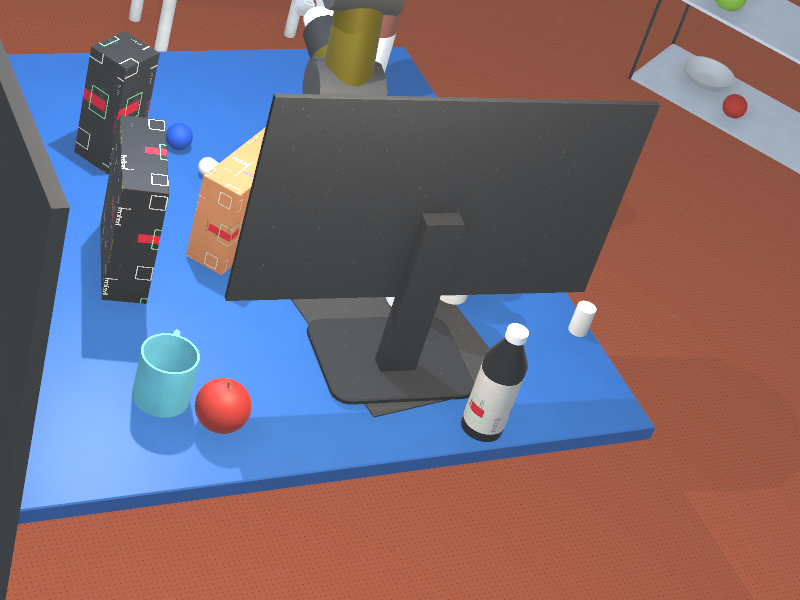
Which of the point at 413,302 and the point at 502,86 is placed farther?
the point at 502,86

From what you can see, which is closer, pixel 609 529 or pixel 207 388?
pixel 207 388

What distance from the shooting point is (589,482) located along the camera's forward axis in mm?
3488

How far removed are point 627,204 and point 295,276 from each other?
6.331ft

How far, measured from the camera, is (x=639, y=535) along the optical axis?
3.412 m

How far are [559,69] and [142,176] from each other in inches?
91.30

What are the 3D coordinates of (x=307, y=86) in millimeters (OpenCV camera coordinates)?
(-142, -327, 2785)

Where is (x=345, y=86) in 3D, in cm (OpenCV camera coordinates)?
(-8.2, -32.1, 273.2)

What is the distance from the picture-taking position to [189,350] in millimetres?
2432

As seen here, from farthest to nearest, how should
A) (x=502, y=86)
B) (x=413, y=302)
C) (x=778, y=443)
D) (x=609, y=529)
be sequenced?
(x=502, y=86)
(x=778, y=443)
(x=609, y=529)
(x=413, y=302)

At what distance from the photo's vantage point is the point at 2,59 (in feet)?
6.893

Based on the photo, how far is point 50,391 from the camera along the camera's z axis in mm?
2409

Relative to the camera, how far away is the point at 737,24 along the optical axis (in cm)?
445.5

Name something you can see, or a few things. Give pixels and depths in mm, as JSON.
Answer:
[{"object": "ball", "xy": [179, 136], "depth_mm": 2852}]

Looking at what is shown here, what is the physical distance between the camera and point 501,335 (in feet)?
8.951

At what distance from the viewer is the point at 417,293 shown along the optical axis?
2.495 metres

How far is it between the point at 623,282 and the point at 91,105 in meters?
1.604

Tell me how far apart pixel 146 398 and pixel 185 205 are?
0.463 meters
